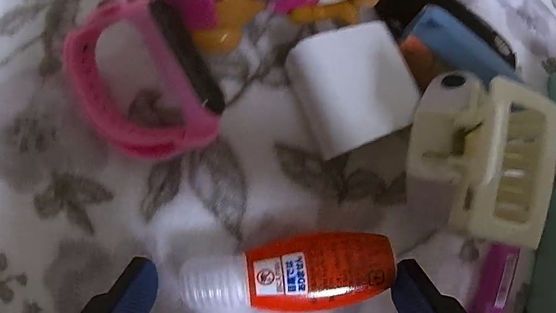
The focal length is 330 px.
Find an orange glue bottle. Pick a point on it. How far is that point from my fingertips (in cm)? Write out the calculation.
Where the fingertips would meet: pixel (271, 254), depth ≈ 13.1 cm
Orange glue bottle: pixel (330, 269), depth ≈ 9.9 cm
Forward = object depth - fingertip depth = 9.9 - 13.1 = -3.2 cm
Right of the fingertips ≈ 1.9 cm
Down from the fingertips ≈ -0.3 cm
Straight-line distance = sqrt(forward^2 + right^2 + down^2) = sqrt((-3.2)^2 + 1.9^2 + (-0.3)^2) = 3.7 cm
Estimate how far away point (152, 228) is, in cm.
11.6
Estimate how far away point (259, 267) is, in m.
0.103
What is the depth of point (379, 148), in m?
0.131
